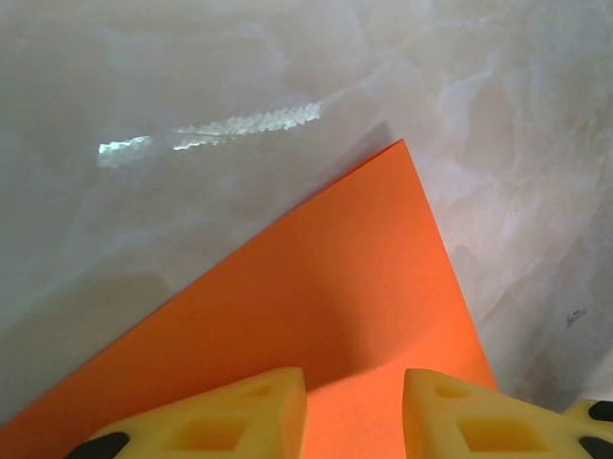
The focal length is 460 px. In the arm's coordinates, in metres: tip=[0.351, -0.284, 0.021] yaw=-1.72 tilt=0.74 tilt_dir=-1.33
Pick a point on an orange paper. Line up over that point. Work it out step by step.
Orange paper: pixel (334, 288)
Spot straight below the gripper: (336, 377)
Error right in the image ≈ 0.000 m
Error up in the image ≈ 0.020 m
Image right, in the arm's axes = (cos(yaw), sin(yaw)) = (cos(-1.72), sin(-1.72)) = (-0.149, -0.989)
Image up, in the arm's axes = (-sin(yaw), cos(yaw)) = (0.989, -0.149)
Move = error right × image right + error up × image up = 0.000 × (-0.149, -0.989) + 0.020 × (0.989, -0.149) = (0.020, -0.003) m
New position = tip + move = (0.351, -0.284) + (0.020, -0.003) = (0.371, -0.287) m
Length of the move = √(0.020² + (-0.003)²) = 0.02022 m
Already lined up (within 0.02 m)? 0.02022 ≥ 0.02, so no
